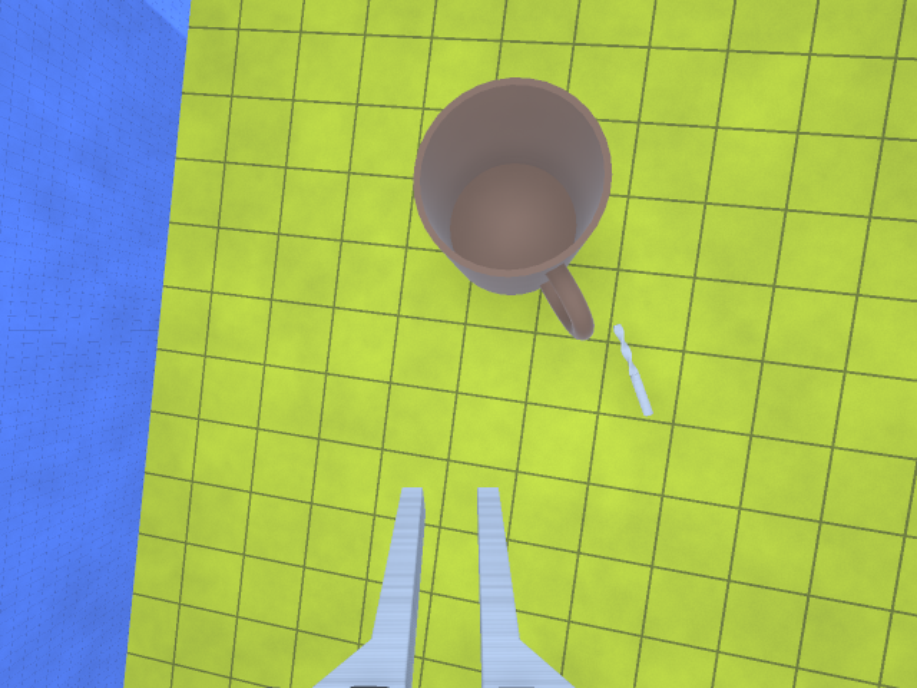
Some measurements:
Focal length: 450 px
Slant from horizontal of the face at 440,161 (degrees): 90°
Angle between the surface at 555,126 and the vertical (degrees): 0°
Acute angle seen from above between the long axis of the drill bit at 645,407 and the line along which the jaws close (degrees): 71°
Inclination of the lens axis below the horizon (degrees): 82°
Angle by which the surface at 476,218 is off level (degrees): 0°
